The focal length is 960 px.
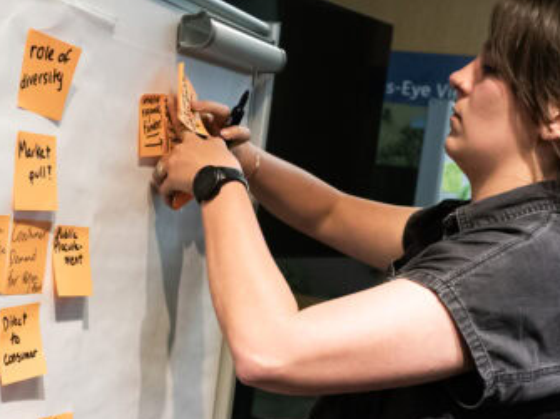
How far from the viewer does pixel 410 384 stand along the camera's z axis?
1.01 meters

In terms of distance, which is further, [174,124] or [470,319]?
[174,124]

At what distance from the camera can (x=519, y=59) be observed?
3.66 feet

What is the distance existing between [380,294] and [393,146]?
550 cm

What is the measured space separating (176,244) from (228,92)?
249mm

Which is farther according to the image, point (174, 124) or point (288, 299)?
point (174, 124)

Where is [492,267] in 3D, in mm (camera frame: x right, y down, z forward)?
(207, 60, 986)

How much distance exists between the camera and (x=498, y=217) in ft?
3.55

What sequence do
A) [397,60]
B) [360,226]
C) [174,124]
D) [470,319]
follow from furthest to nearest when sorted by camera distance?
[397,60]
[360,226]
[174,124]
[470,319]

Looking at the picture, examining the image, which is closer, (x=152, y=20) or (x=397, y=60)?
(x=152, y=20)

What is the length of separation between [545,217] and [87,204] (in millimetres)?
489

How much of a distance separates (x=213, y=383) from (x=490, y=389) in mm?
608

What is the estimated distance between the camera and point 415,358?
950 mm

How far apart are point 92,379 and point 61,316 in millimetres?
118

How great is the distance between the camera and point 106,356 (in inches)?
43.7

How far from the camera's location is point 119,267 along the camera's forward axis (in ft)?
3.68

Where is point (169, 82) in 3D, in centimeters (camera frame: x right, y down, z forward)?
(-14, -16, 118)

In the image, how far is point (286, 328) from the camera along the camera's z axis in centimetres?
95

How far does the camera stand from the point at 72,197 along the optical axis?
3.27 ft

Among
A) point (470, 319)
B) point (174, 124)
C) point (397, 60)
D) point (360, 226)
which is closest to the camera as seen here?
point (470, 319)

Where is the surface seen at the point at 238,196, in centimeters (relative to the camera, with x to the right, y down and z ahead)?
(-5, -1, 107)

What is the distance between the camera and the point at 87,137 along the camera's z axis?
3.31ft

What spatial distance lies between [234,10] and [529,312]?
2.05ft
